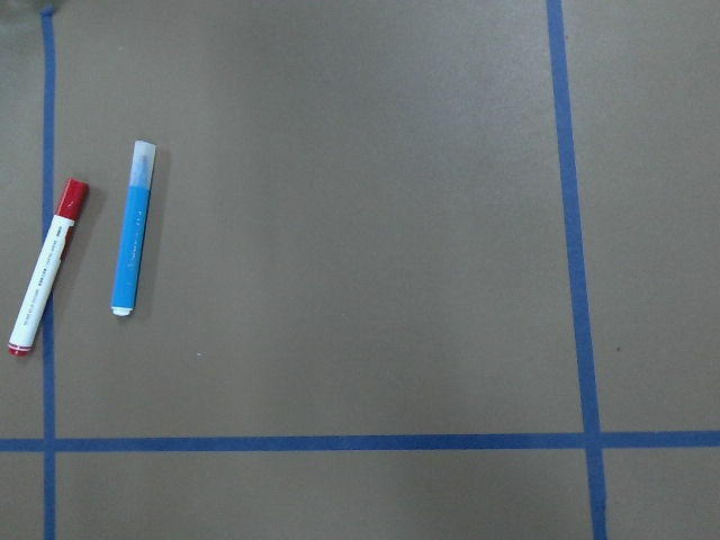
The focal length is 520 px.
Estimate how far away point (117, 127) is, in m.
0.416
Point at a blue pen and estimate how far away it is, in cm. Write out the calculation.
Position in the image: (143, 154)
Endpoints: (121, 316), (145, 142)
Apparent size = sqrt((145 - 121)^2 + (316 - 142)^2) = 176 px
Actual size ≈ 13.4 cm
Depth = focal length * actual size / apparent size = 520 * 13.4 / 176 = 39.6 cm
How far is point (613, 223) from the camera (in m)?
0.341
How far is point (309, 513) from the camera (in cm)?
35.8
